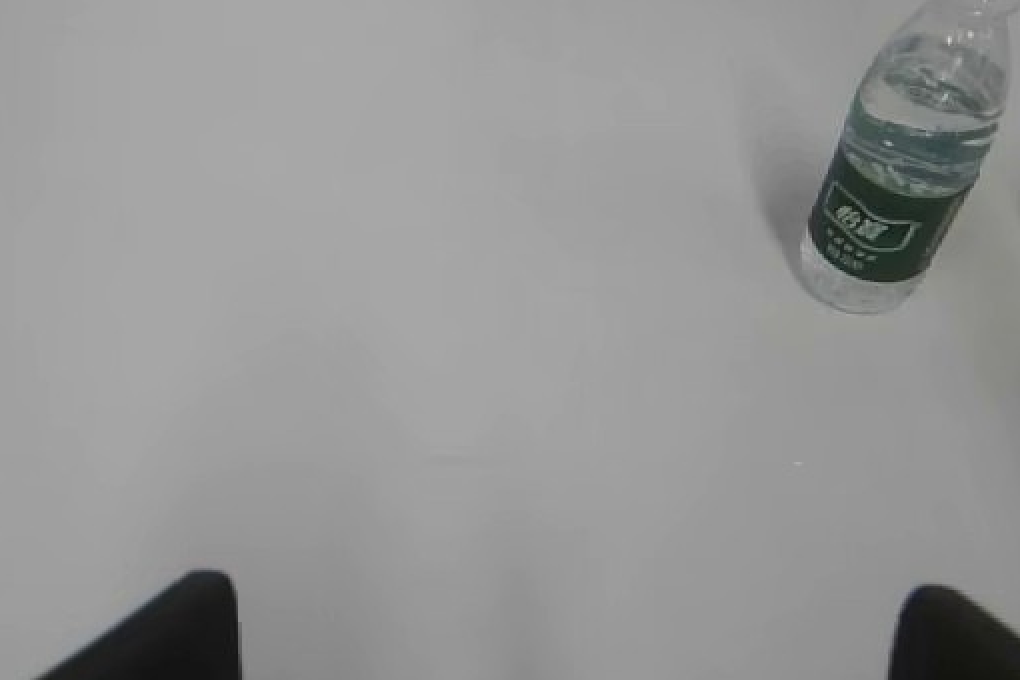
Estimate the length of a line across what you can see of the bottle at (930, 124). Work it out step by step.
Actual size ~ 5.1 cm
Opposite edges: (856, 94), (989, 149)
Size in pixels = sqrt((989 - 856)**2 + (149 - 94)**2) = 144 px
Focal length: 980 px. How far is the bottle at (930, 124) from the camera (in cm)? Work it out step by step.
Depth = focal length * actual size / size in pixels = 980 * 5.1 / 144 = 34.7 cm
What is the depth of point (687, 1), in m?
0.624
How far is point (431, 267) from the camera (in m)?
0.459
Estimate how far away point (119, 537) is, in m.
0.362
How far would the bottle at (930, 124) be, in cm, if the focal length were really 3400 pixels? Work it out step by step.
Depth = focal length * actual size / size in pixels = 3400 * 5.1 / 144 = 120.4 cm
